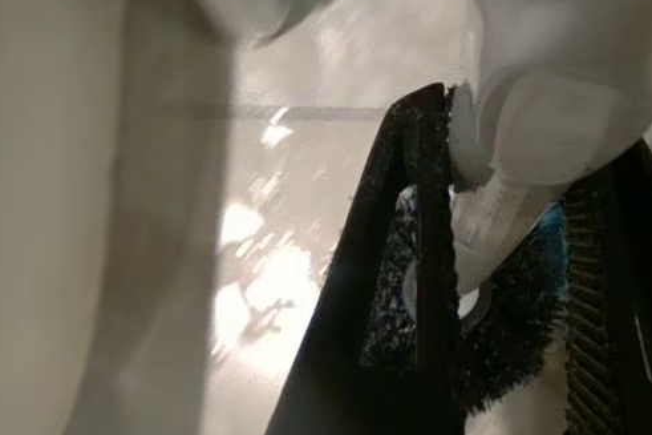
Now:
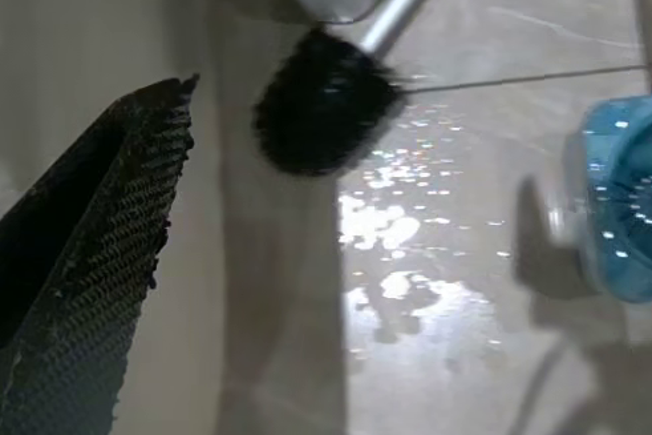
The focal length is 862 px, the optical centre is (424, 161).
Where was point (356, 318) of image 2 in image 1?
[223, 317]
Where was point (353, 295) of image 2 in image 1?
[223, 295]
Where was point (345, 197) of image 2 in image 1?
[230, 200]
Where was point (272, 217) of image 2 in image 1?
[158, 211]
